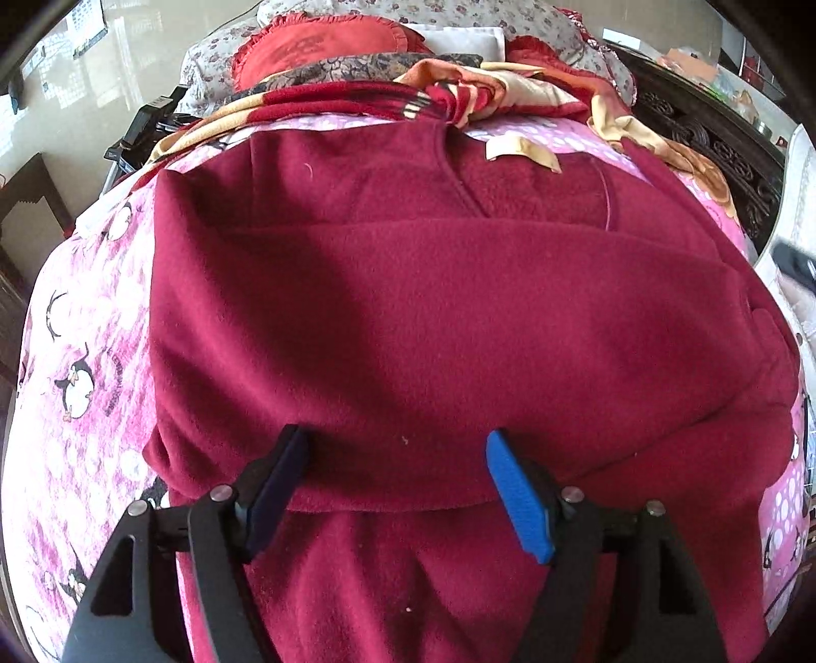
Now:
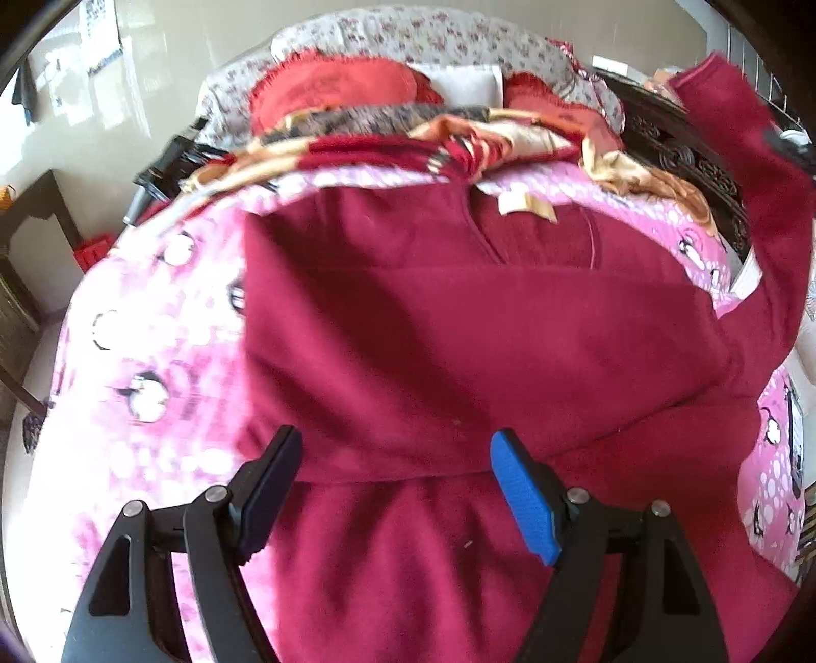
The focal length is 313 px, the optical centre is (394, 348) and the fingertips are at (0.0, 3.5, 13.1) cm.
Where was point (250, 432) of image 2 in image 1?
[157, 433]
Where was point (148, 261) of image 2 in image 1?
[95, 238]
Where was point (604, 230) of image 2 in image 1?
[620, 186]
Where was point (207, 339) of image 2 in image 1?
[134, 322]
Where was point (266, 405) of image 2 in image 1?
[168, 403]
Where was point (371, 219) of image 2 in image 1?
[313, 165]
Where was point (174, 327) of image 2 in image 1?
[110, 309]
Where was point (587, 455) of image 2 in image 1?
[595, 481]
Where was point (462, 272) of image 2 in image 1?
[429, 226]
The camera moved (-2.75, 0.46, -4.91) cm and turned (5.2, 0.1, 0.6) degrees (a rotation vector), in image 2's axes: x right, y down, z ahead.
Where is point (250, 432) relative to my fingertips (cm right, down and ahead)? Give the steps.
In image 1: (157, 433)
Lens distortion: too large to triangulate
Estimated depth ≈ 14.9 cm
Right of the camera ≈ -7.6 cm
Down from the camera ≈ 4.4 cm
From the fingertips = (right, down, depth) - fingertips = (-7.6, 4.4, 14.9) - (0.0, 3.5, 13.1) = (-7.6, 0.9, 1.8) cm
Between the fingers? no
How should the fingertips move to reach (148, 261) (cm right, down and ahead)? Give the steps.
In image 1: (95, 238)
Lens distortion: too large to triangulate
Estimated depth ≈ 21.5 cm
Right of the camera ≈ -22.8 cm
Down from the camera ≈ -8.1 cm
From the fingertips = (right, down, depth) - fingertips = (-22.8, -8.1, 21.5) - (0.0, 3.5, 13.1) = (-22.8, -11.6, 8.4) cm
Between the fingers? no
